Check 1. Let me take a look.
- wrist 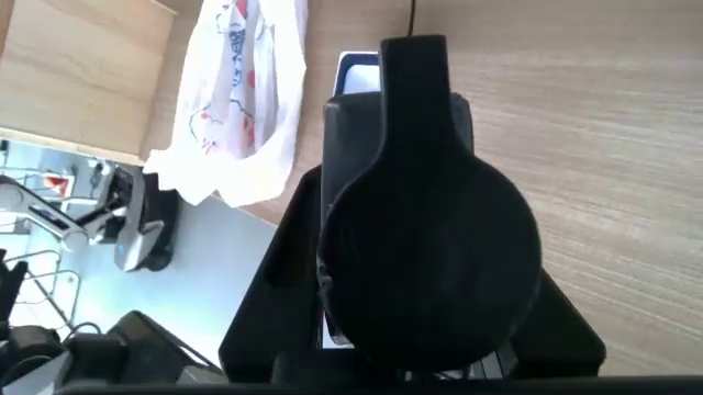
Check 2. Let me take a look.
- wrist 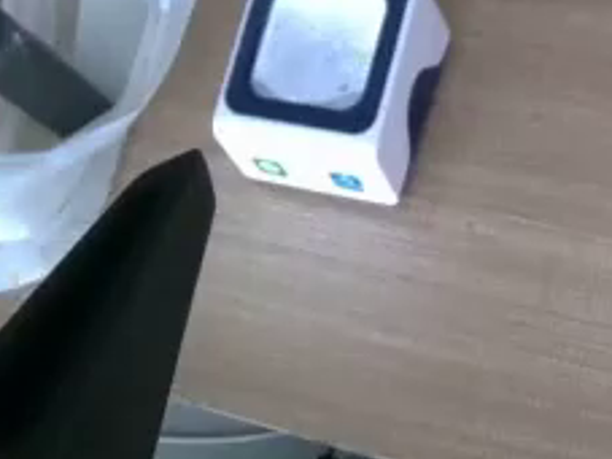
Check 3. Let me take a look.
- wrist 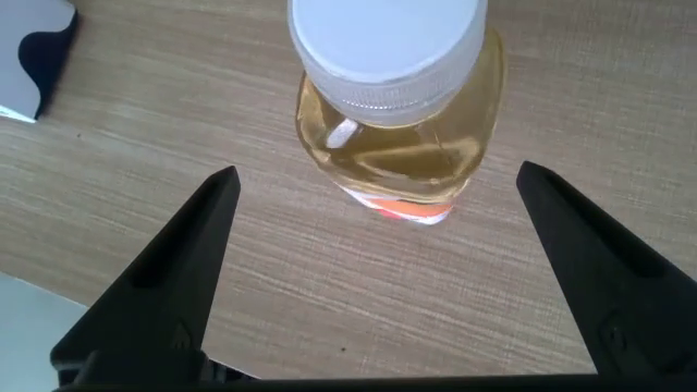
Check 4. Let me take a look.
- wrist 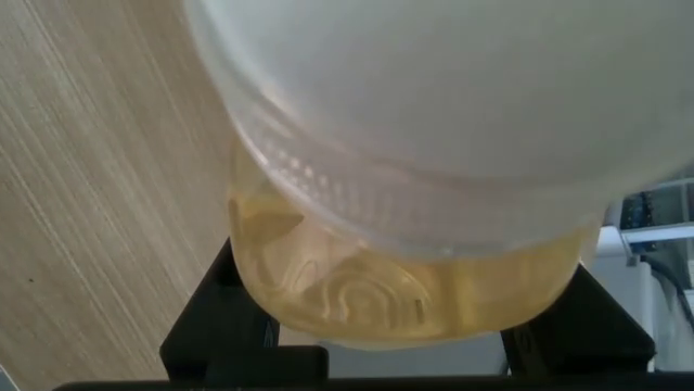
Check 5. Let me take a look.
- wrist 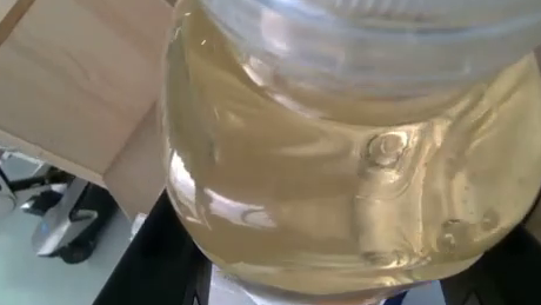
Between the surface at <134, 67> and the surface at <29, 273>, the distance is 76.8 in.
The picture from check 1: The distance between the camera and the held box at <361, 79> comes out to 15.2 in.
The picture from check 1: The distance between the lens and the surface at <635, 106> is 11.8 in.
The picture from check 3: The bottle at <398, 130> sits 3.5 in from the camera.
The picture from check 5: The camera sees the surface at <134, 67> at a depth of 26.7 in.
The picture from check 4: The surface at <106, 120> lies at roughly 12.7 in from the camera.
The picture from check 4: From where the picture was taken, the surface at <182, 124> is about 14.5 in away.
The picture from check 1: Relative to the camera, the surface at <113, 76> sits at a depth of 28.4 in.
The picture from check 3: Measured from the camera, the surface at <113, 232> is 11.0 in away.
